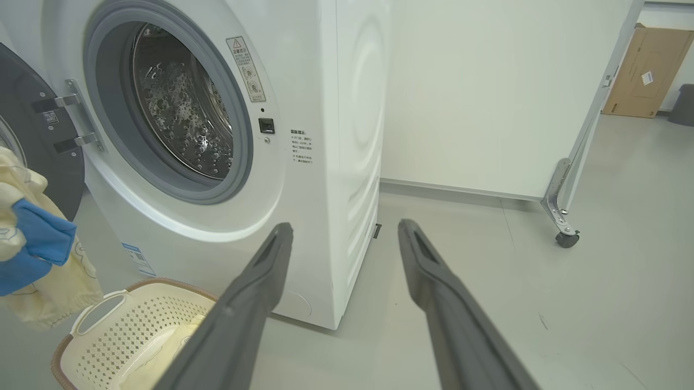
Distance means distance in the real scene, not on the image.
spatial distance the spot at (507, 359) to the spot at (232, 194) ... 47.9cm.
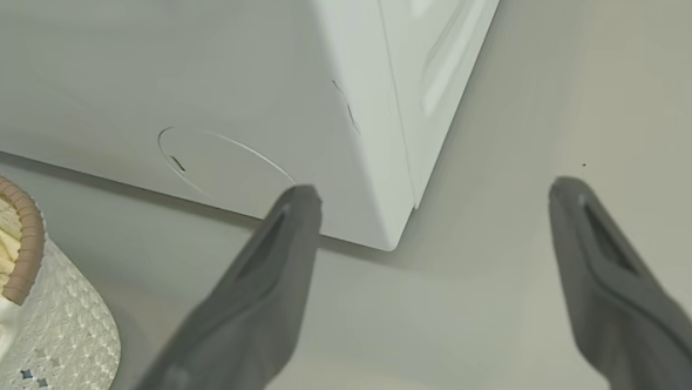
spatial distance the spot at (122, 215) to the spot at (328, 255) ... 17.5cm.
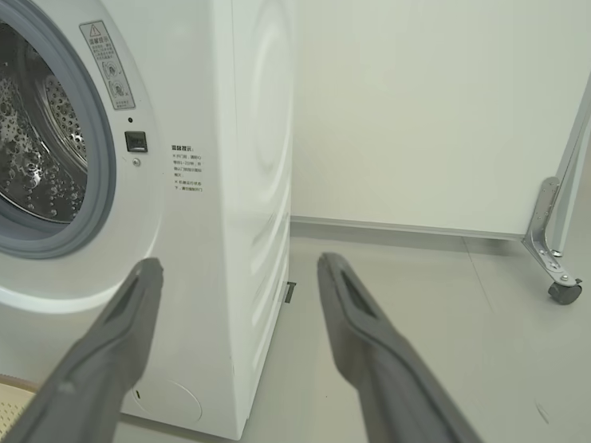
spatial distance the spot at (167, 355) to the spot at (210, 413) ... 11.2cm.
